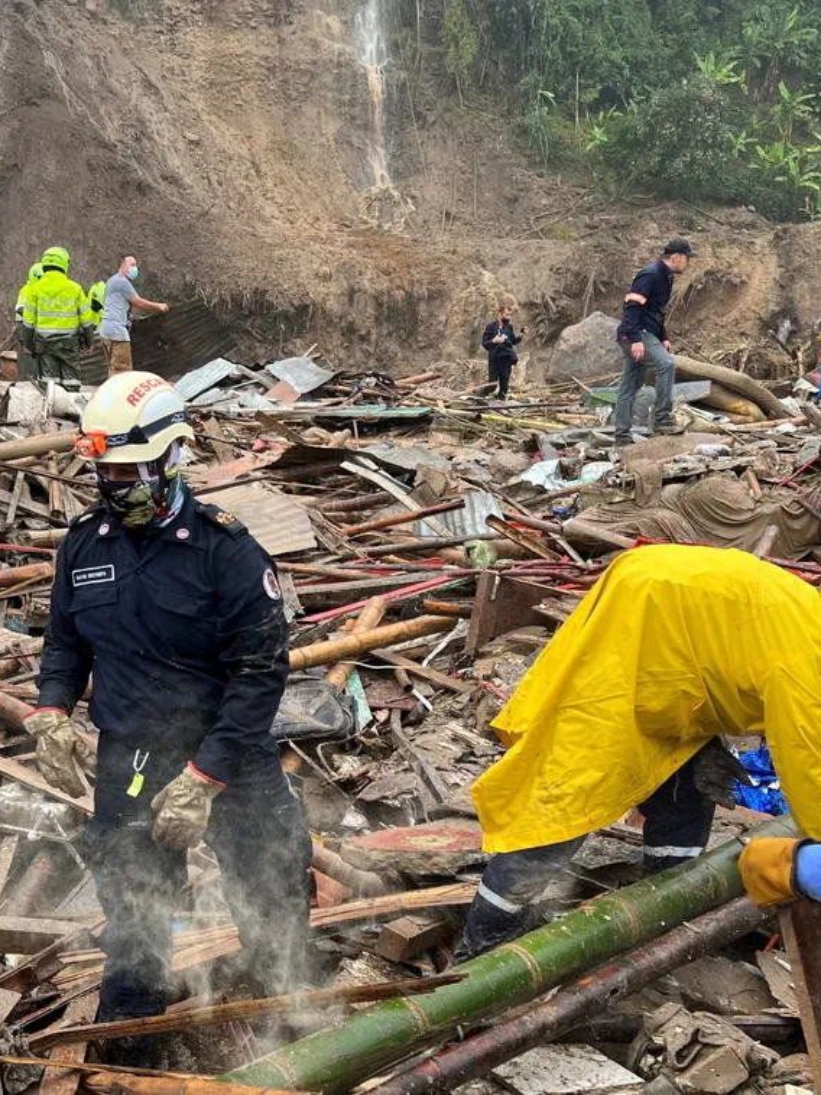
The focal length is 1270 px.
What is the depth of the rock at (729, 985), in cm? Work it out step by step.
Endpoints: (669, 977), (776, 1005)
Physical span ≈ 35.9 cm
Span in pixels = √((776 − 669)² + (1005 − 977)²) = 111 px
Depth = focal length × physical span / span in pixels = 1270 × 35.9 / 111 = 410.7 cm
